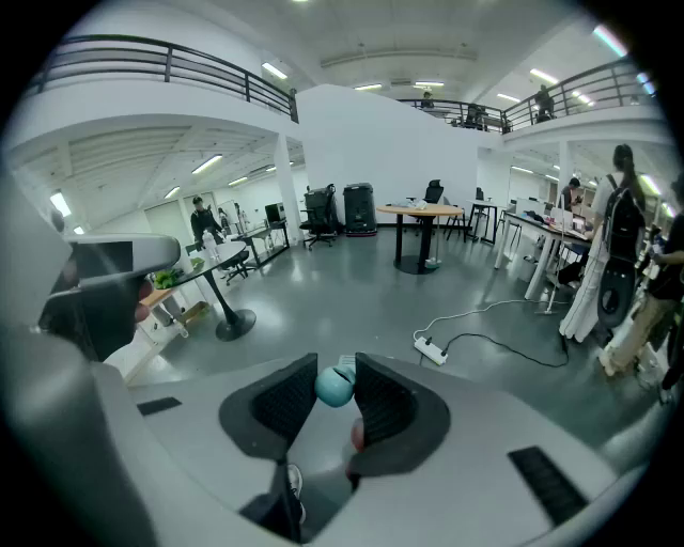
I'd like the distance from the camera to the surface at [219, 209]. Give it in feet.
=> 13
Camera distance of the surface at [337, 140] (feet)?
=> 9
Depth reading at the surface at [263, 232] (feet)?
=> 8
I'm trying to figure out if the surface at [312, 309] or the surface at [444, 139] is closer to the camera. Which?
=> surface at [312, 309]
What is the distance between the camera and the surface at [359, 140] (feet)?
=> 9
